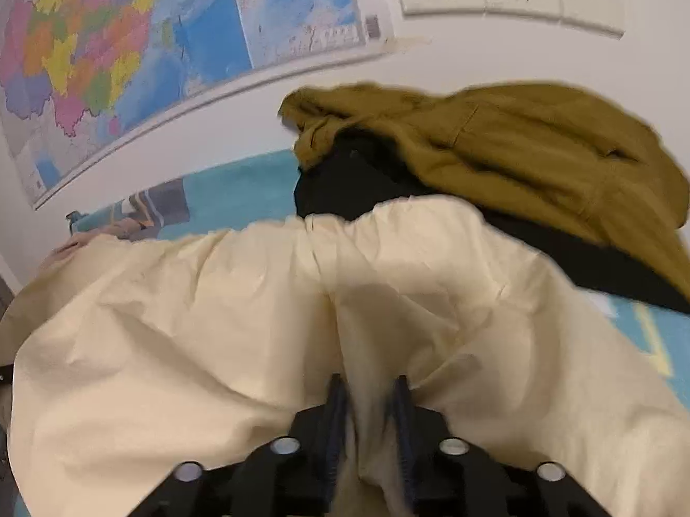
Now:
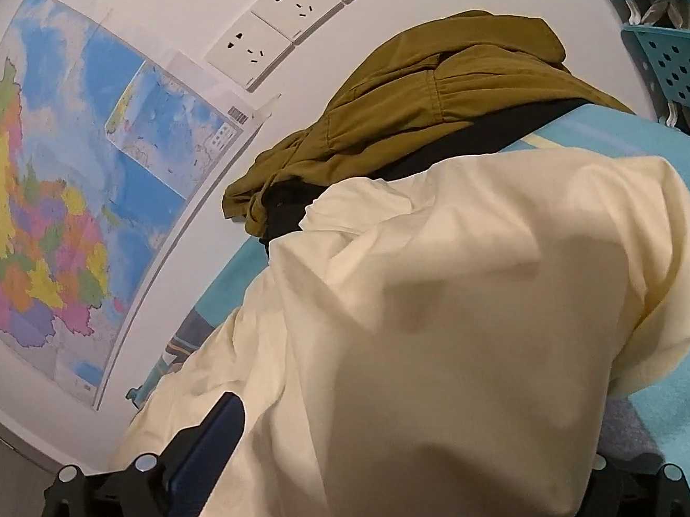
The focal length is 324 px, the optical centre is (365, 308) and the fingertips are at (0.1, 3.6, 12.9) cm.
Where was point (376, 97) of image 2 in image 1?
[541, 138]
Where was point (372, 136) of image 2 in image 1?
[507, 171]
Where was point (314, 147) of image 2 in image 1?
[438, 126]
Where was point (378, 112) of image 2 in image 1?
[533, 154]
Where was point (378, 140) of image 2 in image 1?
[509, 179]
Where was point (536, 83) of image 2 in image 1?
[677, 262]
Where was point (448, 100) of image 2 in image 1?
[605, 208]
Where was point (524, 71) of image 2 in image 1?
[675, 240]
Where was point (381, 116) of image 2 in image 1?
[534, 162]
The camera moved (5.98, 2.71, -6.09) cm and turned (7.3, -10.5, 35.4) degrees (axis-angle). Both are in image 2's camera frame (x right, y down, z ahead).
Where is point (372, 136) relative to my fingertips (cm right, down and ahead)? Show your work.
Match in image 1: (507, 171)
Lens distortion: significant, but it mostly cancels in the depth
Without the rotation = (507, 171) rotated by (-7.3, 10.5, -35.4) degrees = (470, 133)
Parallax in x = 470 - 372 = 98 px
Pixels from centre = 470 - 365 = 105 px
Depth = (focal length × move right - pixels from centre × move ahead) / parallax = (324 × 5.98 - 105 × (-6.09)) / 98 = (1937.52 - (-639.45)) / 98 = 2576.97 / 98 = 26.3 cm
Right of the camera ≈ 0.6 cm
Down from the camera ≈ -15.5 cm
Offset = (right, down, depth) - fingertips = (0.6, -15.5, 26.3) - (0.1, 3.6, 12.9) = (0.5, -19.1, 13.4) cm
Would the fingertips close on that exact spot? no
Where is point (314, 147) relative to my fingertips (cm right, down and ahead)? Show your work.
Match in image 1: (438, 126)
Lens distortion: significant, but it mostly cancels in the depth
Without the rotation = (438, 126) rotated by (-7.3, 10.5, -35.4) degrees = (387, 146)
Parallax in x = 387 - 314 = 73 px
Pixels from centre = 387 - 365 = 22 px
Depth = (focal length × move right - pixels from centre × move ahead) / parallax = (324 × 5.98 - 22 × (-6.09)) / 73 = (1937.52 - (-133.98)) / 73 = 2071.5 / 73 = 28.4 cm
Right of the camera ≈ -4.9 cm
Down from the camera ≈ -15.5 cm
Offset = (right, down, depth) - fingertips = (-4.9, -15.5, 28.4) - (0.1, 3.6, 12.9) = (-5.0, -19.1, 15.5) cm
Would the fingertips close on that exact spot? no
